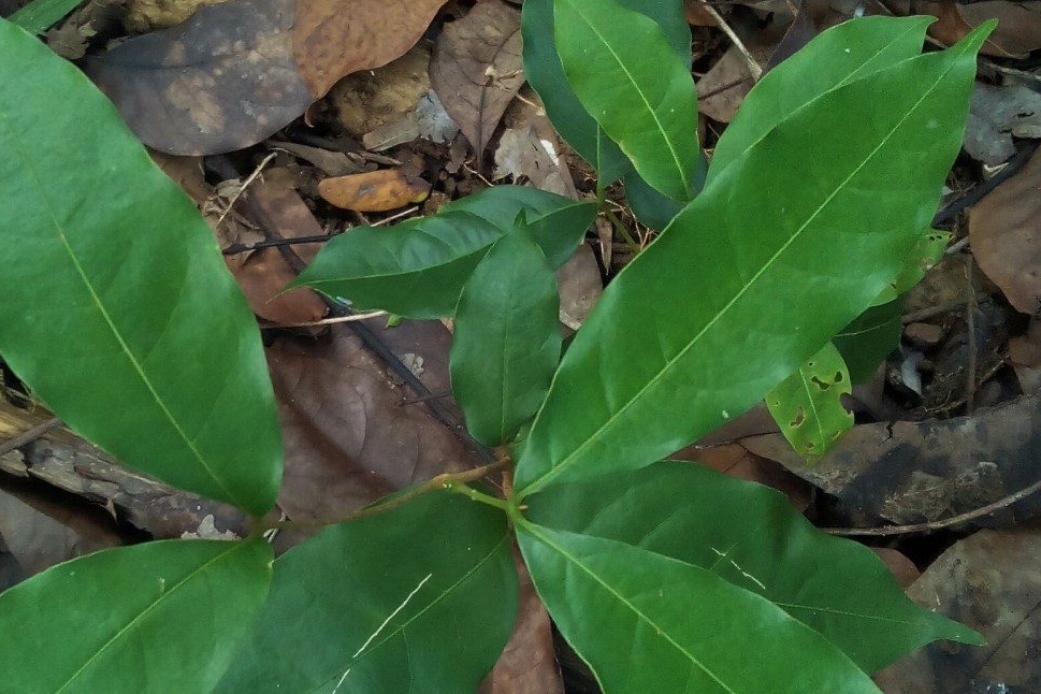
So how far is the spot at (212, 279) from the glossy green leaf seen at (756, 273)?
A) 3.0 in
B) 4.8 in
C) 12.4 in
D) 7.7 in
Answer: B
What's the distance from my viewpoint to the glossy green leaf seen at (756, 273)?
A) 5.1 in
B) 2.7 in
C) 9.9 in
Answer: C
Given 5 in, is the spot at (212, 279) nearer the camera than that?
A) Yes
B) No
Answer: B
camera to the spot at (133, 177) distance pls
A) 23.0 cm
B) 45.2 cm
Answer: A
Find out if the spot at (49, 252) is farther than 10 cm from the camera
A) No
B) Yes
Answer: B
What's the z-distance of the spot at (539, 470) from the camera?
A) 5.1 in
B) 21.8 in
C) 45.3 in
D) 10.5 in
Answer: D
